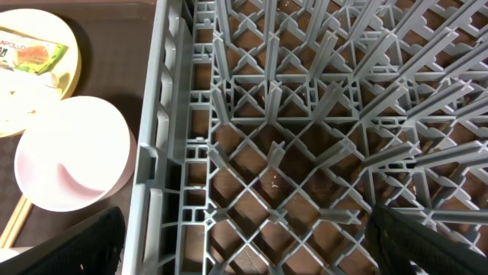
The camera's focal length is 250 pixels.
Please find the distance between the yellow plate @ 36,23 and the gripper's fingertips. About 16.4 in
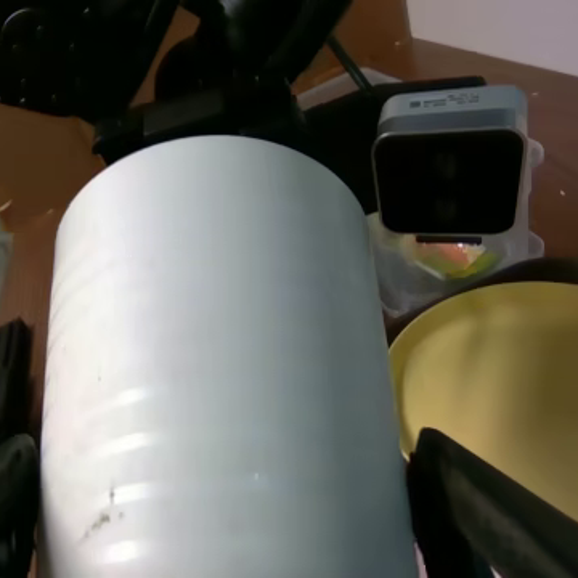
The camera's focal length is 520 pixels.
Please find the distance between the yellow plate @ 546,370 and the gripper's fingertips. About 13.1 in
